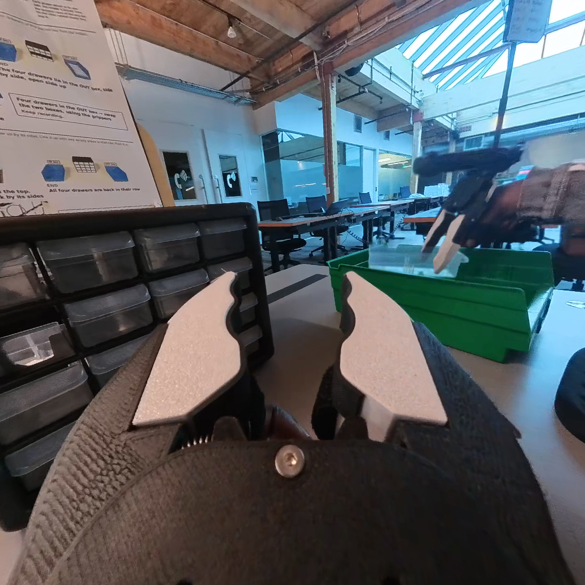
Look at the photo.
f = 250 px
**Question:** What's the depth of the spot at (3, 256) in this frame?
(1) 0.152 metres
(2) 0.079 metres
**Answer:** 1

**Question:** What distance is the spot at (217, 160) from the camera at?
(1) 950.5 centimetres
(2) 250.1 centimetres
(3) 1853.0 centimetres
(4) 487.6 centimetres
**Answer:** 4

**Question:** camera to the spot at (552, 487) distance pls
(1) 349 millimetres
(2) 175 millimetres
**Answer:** 2

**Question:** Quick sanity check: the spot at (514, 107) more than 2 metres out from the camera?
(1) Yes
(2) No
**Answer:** 1

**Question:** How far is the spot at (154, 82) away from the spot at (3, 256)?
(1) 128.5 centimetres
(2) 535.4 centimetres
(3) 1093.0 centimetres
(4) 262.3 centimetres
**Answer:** 2

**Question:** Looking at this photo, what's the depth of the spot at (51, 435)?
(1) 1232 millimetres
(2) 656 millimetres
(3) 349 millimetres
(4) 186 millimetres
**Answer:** 4

